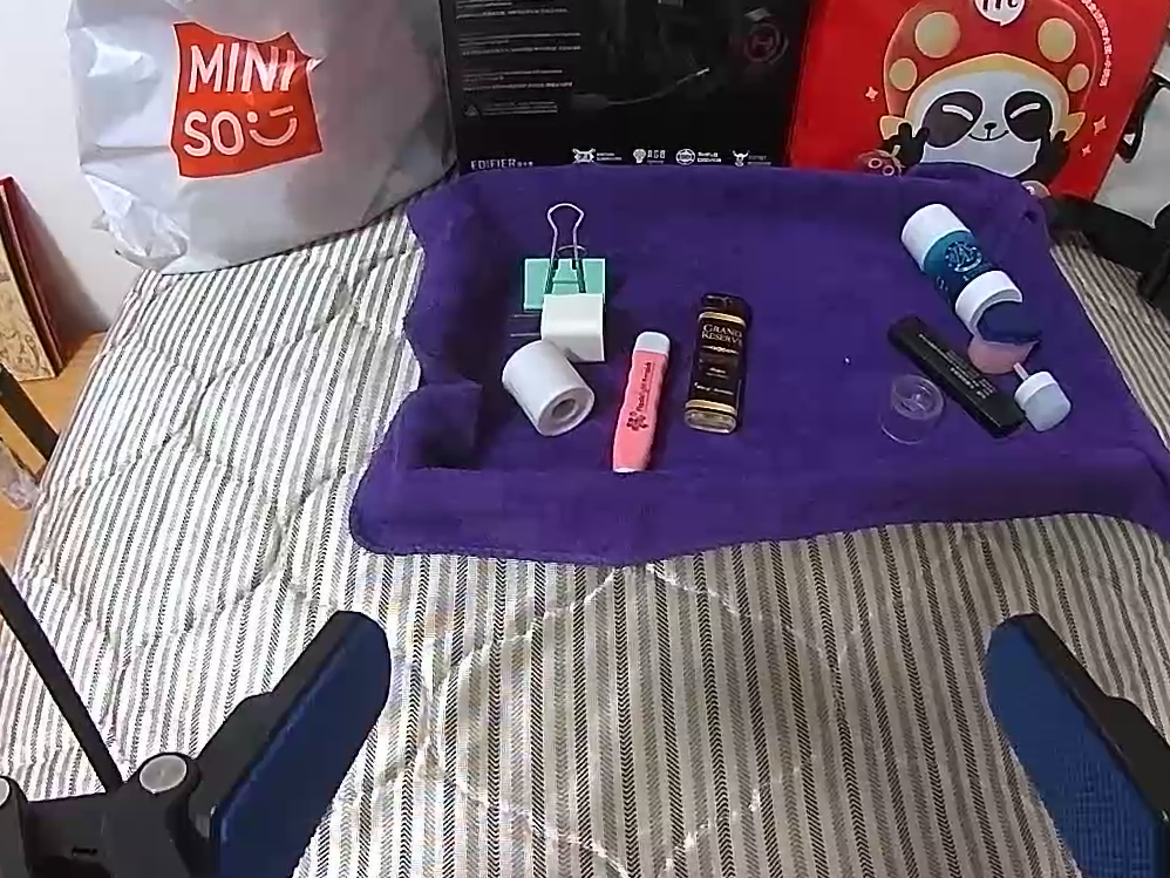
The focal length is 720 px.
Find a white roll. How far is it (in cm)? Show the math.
Location: (548, 388)
Edge pixels: (518, 349), (576, 425)
Size in pixels = √((576 − 518)² + (425 − 349)²) = 96 px
True size ≈ 4.2 cm
Depth = focal length × true size ÷ size in pixels = 720 × 4.2 ÷ 96 = 31.5 cm
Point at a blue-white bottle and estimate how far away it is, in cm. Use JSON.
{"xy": [947, 251], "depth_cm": 36.6}
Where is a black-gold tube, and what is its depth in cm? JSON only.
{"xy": [719, 362], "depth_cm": 33.1}
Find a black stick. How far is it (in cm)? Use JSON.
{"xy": [953, 372], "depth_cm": 33.6}
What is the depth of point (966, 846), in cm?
21.2
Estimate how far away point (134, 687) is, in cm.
22.1
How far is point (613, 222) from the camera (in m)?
0.39
